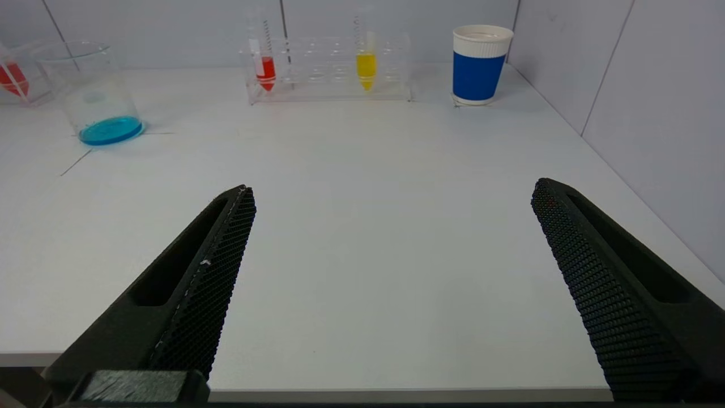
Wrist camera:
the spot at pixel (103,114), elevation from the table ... 3.6 centimeters
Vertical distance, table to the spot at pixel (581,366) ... 0.0 centimeters
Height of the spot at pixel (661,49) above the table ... 11.6 centimeters
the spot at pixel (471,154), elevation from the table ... 0.0 centimeters
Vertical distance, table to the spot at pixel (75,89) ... 7.1 centimeters
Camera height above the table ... 21.3 centimeters
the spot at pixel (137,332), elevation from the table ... 15.2 centimeters
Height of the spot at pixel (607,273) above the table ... 14.7 centimeters
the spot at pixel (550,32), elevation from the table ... 8.1 centimeters
